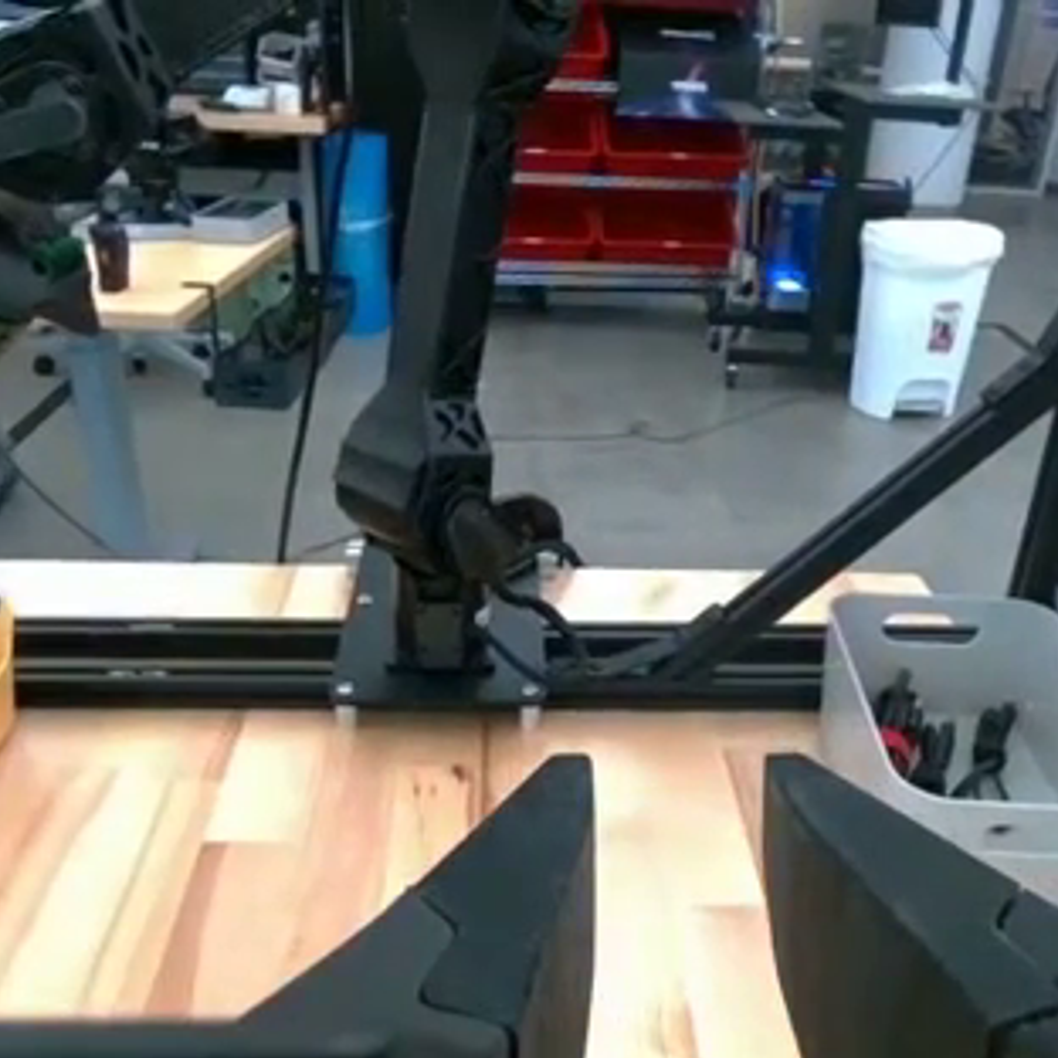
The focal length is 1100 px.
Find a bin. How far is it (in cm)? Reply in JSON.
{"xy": [927, 256], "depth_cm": 338.1}
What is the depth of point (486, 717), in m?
0.659
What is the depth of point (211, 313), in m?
1.769
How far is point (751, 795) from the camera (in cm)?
60.7
